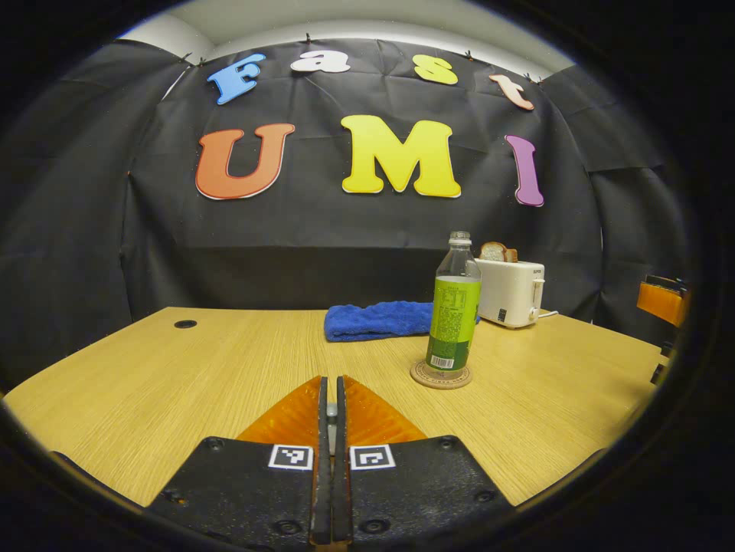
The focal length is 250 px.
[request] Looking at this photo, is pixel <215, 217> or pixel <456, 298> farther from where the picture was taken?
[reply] Checking pixel <215, 217> against pixel <456, 298>, the farther from the camera turns out to be pixel <215, 217>.
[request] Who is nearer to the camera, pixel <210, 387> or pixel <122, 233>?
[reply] Of pixel <210, 387> and pixel <122, 233>, the camera is closer to pixel <210, 387>.
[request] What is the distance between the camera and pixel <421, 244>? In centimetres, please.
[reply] Along the camera's viewing axis, pixel <421, 244> is 61.3 cm out.
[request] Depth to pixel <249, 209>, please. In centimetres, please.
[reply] The z-distance from the camera to pixel <249, 209> is 55.4 cm.
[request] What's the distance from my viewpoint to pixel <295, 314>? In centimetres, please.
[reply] From the viewpoint of this photo, pixel <295, 314> is 54.7 cm away.
